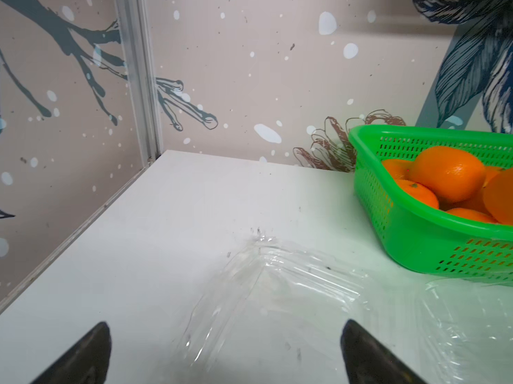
- teleop check: sideways distance from claw to the green basket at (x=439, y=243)?
1) right by 22.1 centimeters
2) left by 22.1 centimeters
- 1
- Compute the depth of the green basket in camera coordinates.
1) 23.9 centimeters
2) 39.9 centimeters
3) 14.4 centimeters
- 1
